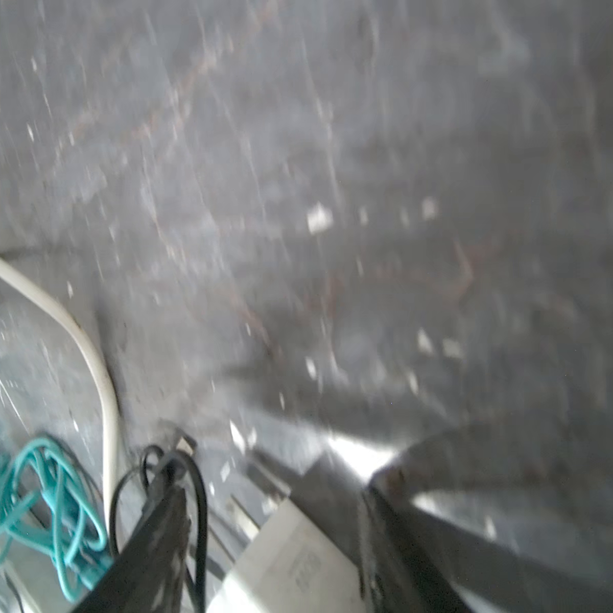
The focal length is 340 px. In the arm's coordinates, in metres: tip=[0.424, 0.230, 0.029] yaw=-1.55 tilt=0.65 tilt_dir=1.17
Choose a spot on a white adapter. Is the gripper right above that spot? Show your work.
White adapter: at (283, 562)
Spot straight below the gripper: (300, 467)
Error right in the image ≈ 0.004 m
Error up in the image ≈ -0.019 m
Image right, in the arm's axes = (cos(yaw), sin(yaw)) = (cos(-1.55), sin(-1.55)) = (0.021, -1.000)
Image up, in the arm's axes = (-sin(yaw), cos(yaw)) = (1.000, 0.021)
Move = error right × image right + error up × image up = 0.004 × (0.021, -1.000) + (-0.019) × (1.000, 0.021) = (-0.019, -0.004) m
New position = tip + move = (0.424, 0.230) + (-0.019, -0.004) = (0.405, 0.226) m
Length of the move = √((-0.019)² + (-0.004)²) = 0.019 m
Lined up (within 0.02 m)? 0.019 < 0.02, so yes
